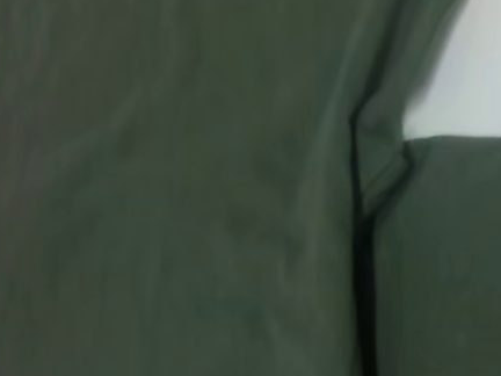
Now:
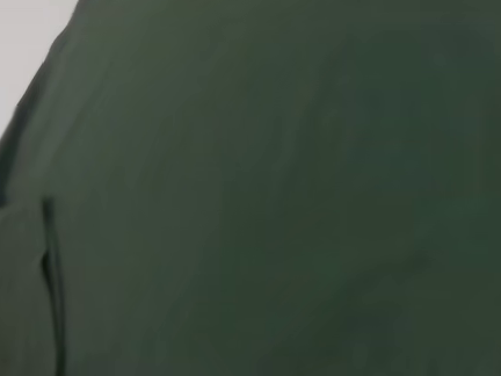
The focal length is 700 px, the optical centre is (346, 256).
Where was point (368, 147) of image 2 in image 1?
[60, 36]
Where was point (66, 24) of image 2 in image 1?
out of view
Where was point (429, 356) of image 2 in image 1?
[157, 238]
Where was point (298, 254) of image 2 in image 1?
[11, 176]
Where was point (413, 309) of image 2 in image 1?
[133, 194]
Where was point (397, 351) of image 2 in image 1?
[125, 244]
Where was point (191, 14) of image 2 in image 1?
out of view
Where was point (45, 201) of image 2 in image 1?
out of view
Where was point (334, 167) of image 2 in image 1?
[31, 69]
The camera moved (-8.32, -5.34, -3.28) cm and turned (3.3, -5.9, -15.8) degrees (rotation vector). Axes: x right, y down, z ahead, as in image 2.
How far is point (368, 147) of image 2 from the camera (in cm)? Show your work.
Match in image 1: (60, 36)
Lens distortion: small
With the camera's turn undone = (60, 36) rotated by (-3.3, 5.9, 15.8) degrees = (205, 29)
Shift in x = 205 - 368 = -163 px
Pixels from centre = 205 - 346 = -141 px
Depth = (focal length * move right - pixels from centre * move ahead) / shift = (700 * (-8.32) - (-141) * (-3.28)) / (-163) = (-5824 - 462.48) / (-163) = -6286.48 / (-163) = 38.6 cm
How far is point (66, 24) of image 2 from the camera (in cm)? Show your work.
Match in image 1: out of view, so can't triangulate
Depth ≈ 57.5 cm
